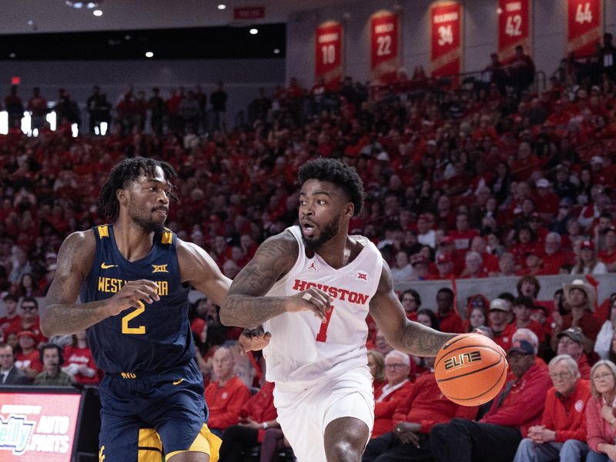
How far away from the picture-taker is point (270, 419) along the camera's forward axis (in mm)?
8812

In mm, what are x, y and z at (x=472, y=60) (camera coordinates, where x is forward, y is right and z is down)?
(22594, 3968, -4116)

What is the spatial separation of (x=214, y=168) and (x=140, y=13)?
737cm

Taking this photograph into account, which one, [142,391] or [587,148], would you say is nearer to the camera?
[142,391]

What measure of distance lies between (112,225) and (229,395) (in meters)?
4.41

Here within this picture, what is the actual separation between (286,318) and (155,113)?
19568mm

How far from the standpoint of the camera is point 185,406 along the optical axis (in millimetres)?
4652

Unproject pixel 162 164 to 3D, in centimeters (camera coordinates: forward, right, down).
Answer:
(508, -79, -36)

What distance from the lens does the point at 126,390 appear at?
4691mm

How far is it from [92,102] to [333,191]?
822 inches

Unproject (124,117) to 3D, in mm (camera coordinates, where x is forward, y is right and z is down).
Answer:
(23703, -4650, -2876)

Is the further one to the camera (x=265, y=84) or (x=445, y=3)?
(x=265, y=84)

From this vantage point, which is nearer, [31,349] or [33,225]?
[31,349]

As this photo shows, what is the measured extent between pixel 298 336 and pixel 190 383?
2.04ft

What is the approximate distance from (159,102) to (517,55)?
30.7 feet

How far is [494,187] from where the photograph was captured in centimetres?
1374

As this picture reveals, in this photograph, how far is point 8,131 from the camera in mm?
24047

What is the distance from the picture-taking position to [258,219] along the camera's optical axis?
15211mm

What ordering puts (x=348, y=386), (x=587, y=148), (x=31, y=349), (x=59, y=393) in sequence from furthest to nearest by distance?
1. (x=587, y=148)
2. (x=31, y=349)
3. (x=59, y=393)
4. (x=348, y=386)

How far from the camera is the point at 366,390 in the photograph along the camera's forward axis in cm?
456

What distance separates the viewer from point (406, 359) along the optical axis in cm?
851

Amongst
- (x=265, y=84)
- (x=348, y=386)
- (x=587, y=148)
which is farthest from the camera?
(x=265, y=84)

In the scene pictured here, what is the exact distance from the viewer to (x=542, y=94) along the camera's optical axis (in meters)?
17.7
